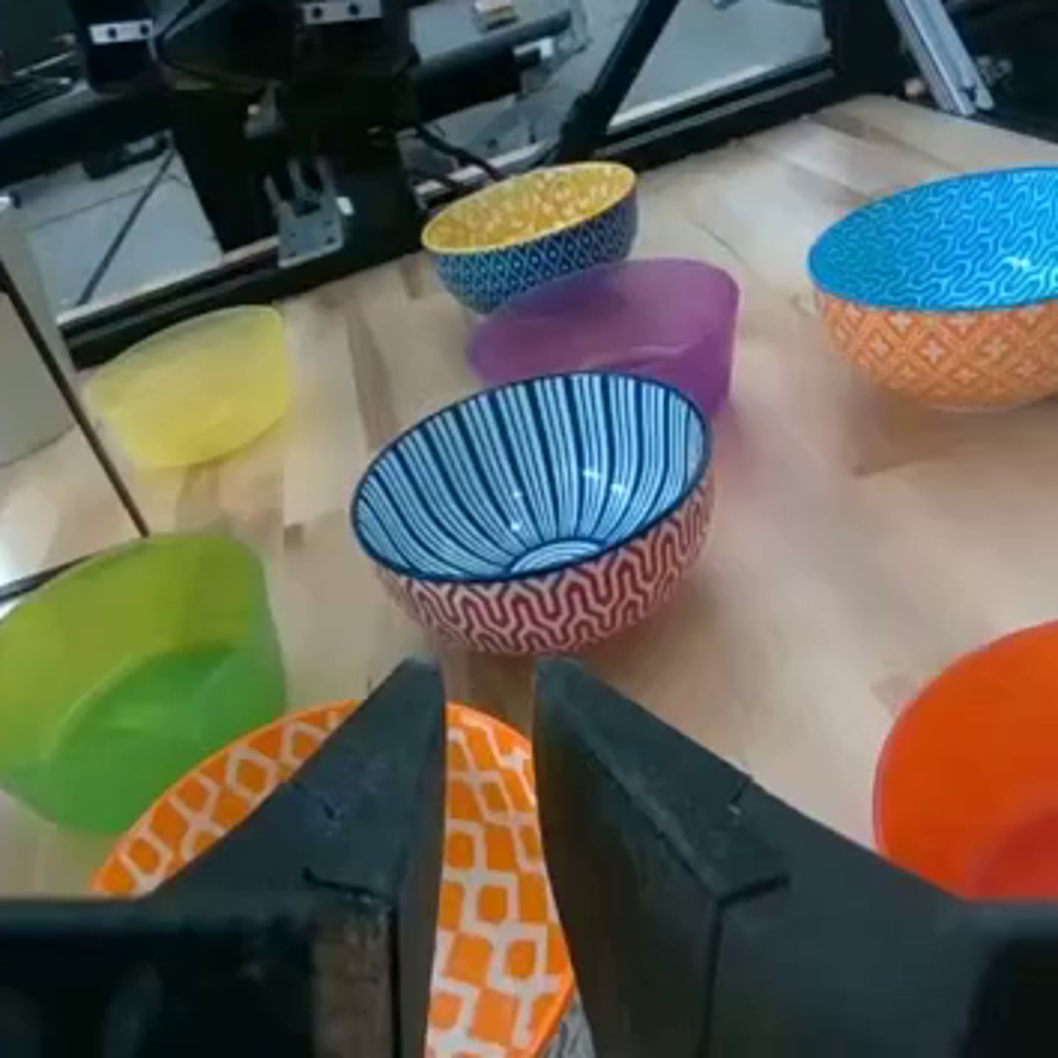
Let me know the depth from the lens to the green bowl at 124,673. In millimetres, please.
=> 391 mm
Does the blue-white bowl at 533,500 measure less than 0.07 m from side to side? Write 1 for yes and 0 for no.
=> 0
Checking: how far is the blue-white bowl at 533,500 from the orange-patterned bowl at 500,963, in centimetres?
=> 18.7 cm
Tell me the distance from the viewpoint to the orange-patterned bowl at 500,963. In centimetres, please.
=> 21.8 cm
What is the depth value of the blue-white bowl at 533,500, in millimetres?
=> 367 mm
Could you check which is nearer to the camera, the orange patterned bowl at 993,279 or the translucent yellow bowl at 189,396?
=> the orange patterned bowl
